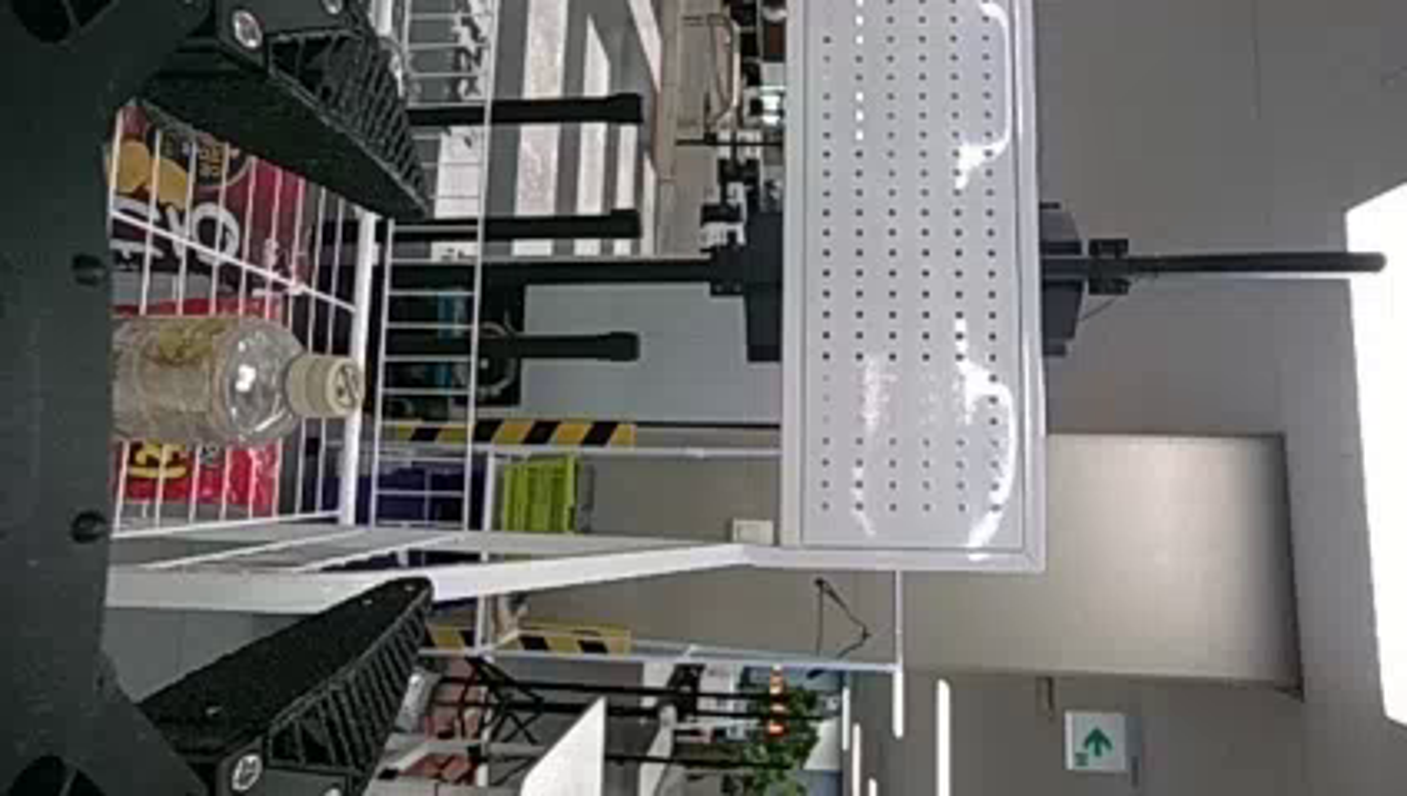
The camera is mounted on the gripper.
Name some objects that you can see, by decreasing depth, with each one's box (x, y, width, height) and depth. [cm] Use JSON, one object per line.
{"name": "green exit sign", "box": [1065, 710, 63, 63], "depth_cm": 267.2}
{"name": "white perforated panel", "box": [786, 0, 253, 554], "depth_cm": 55.1}
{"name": "clear plastic bottle", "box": [113, 318, 249, 130], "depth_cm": 32.4}

